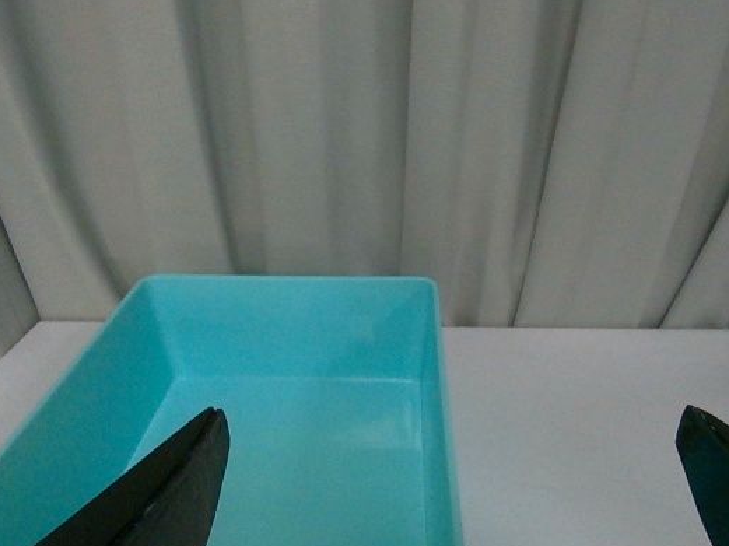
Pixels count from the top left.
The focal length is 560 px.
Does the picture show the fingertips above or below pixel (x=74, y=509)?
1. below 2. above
2
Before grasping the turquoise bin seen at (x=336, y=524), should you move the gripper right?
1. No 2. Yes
1
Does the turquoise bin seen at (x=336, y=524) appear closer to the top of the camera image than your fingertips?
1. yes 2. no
2
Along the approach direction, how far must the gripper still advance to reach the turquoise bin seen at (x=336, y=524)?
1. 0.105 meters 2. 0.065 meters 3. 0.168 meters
3
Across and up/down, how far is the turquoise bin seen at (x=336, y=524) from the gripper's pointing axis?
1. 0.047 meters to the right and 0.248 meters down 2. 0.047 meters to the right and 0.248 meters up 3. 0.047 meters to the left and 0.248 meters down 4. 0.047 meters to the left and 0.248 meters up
3
